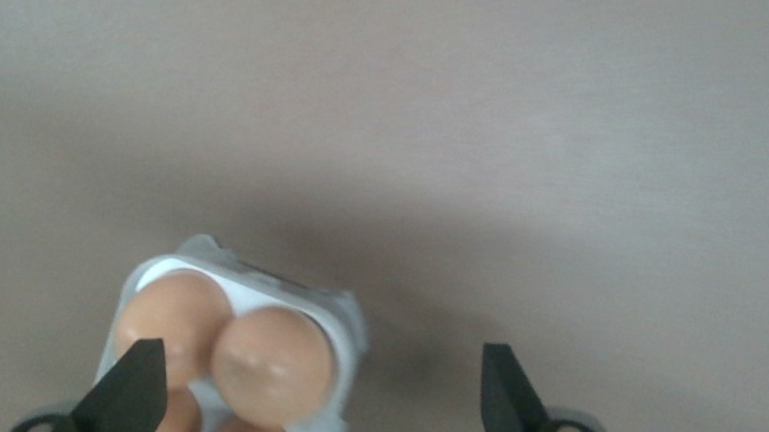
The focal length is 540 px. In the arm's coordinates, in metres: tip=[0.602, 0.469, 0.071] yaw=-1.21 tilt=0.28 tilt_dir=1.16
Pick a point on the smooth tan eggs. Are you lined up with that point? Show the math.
Smooth tan eggs: at (270, 361)
Where the gripper would land: (372, 308)
Error right in the picture ≈ -0.026 m
Error up in the picture ≈ -0.009 m
Picture right, in the arm's axes = (cos(yaw), sin(yaw)) = (cos(-1.21), sin(-1.21)) = (0.353, -0.936)
Picture up, in the arm's axes = (-sin(yaw), cos(yaw)) = (0.936, 0.353)
Move = error right × picture right + error up × picture up = -0.026 × (0.353, -0.936) + (-0.009) × (0.936, 0.353) = (-0.018, 0.021) m
New position = tip + move = (0.602, 0.469) + (-0.018, 0.021) = (0.584, 0.490) m
Distance to move = √((-0.018)² + 0.021²) = 0.028 m
Lined up (within 0.02 m)? 0.028 ≥ 0.02, so no
